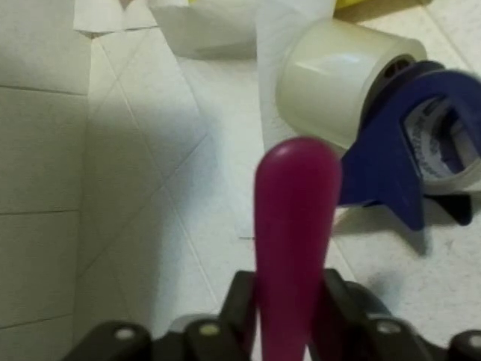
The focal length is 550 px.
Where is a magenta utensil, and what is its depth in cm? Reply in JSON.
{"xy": [299, 198], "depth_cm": 13.9}
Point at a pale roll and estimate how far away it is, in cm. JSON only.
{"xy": [323, 82], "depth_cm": 26.3}
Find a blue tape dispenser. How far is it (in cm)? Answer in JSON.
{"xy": [387, 159], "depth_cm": 23.7}
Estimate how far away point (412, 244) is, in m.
0.290
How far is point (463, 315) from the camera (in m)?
0.273
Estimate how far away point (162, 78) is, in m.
0.428
